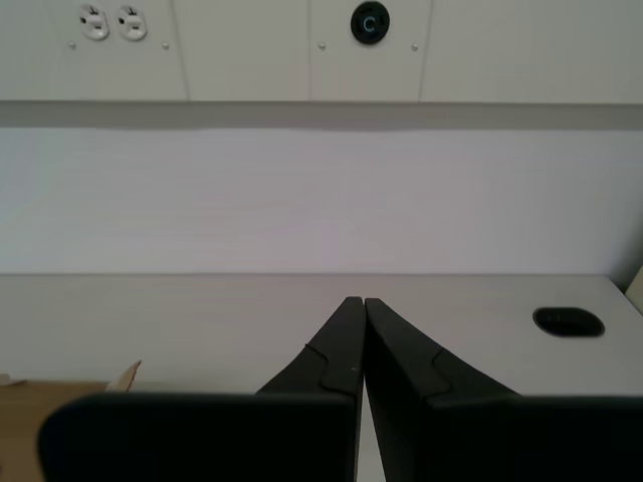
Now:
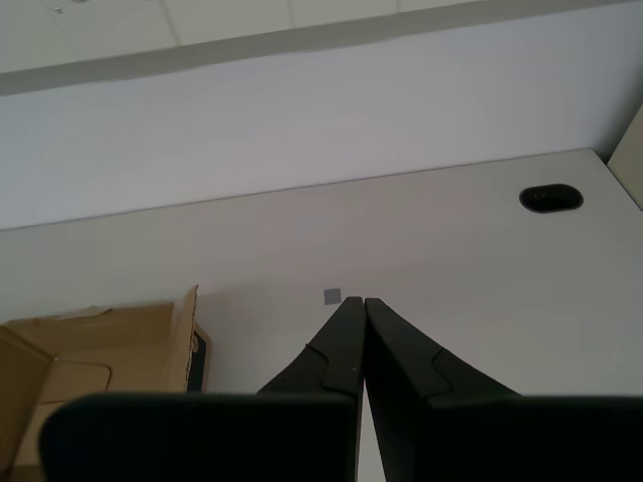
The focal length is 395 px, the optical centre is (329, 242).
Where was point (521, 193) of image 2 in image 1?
[535, 312]
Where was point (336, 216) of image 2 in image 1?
[327, 311]
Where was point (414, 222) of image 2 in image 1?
hidden
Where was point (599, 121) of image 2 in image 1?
[615, 247]
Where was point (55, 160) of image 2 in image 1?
[30, 203]
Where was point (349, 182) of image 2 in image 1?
[346, 276]
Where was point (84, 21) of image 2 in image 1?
[96, 60]
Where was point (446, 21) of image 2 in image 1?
[466, 122]
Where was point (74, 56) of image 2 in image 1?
[77, 93]
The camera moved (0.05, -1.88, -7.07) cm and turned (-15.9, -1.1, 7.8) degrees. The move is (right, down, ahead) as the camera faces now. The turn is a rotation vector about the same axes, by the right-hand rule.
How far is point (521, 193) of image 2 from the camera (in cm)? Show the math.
Match in image 1: (535, 312)
Lens distortion: small
With the camera's turn undone = (535, 312) rotated by (15.9, 1.1, -7.8) degrees = (545, 173)
Shift in x = 545 - 521 = 24 px
Pixels from centre = 545 - 329 = 216 px
Depth = (focal length · move right - pixels from centre · move ahead) / shift = (395 · 0.05 - 216 · (-7.07)) / 24 = (19.75 - (-1527.12)) / 24 = 1546.87 / 24 = 64.5 cm
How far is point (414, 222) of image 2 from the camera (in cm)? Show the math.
Match in image 1: hidden, so can't triangulate
Estimated depth ≈ 64.2 cm
